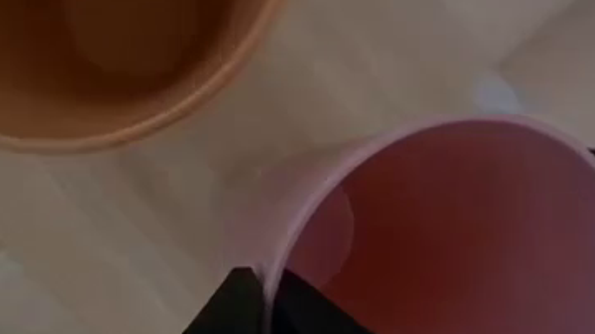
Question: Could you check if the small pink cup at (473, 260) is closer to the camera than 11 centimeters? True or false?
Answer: false

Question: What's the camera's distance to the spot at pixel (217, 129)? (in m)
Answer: Roughly 0.216 meters.

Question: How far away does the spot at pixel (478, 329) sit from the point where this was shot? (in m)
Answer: 0.151 meters.

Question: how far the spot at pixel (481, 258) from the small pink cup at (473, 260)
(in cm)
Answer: Best guess: 0.4 centimeters.

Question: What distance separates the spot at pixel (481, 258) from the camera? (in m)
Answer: It's about 0.156 meters away.

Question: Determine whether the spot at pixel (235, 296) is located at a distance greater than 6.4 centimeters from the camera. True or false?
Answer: true

